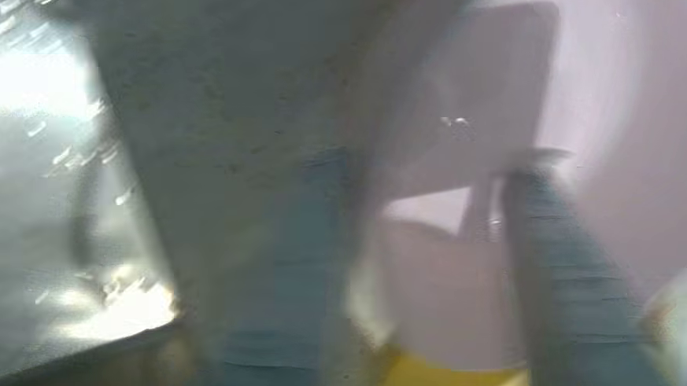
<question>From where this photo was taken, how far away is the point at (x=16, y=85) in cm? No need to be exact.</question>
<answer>31 cm</answer>
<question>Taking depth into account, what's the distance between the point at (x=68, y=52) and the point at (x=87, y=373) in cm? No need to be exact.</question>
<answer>24 cm</answer>
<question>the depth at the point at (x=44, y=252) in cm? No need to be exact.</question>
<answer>35 cm</answer>
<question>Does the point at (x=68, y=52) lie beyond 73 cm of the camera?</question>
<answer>no</answer>
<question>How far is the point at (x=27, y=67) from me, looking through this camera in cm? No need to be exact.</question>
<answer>30 cm</answer>
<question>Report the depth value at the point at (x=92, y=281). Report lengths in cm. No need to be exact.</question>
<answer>37 cm</answer>
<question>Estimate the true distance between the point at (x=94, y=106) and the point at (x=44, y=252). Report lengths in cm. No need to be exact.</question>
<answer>11 cm</answer>
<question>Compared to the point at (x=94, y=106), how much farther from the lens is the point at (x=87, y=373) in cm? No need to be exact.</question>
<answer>7 cm</answer>
